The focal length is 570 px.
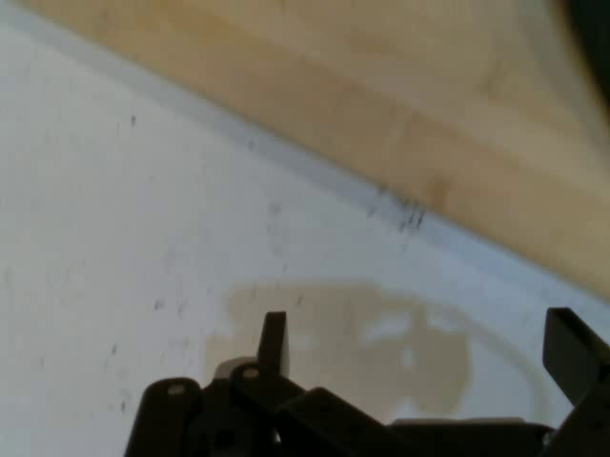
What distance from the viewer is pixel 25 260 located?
0.388 m

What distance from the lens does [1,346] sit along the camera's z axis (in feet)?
1.270

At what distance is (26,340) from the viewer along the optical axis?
1.262 feet

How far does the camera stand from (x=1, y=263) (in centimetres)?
39.1
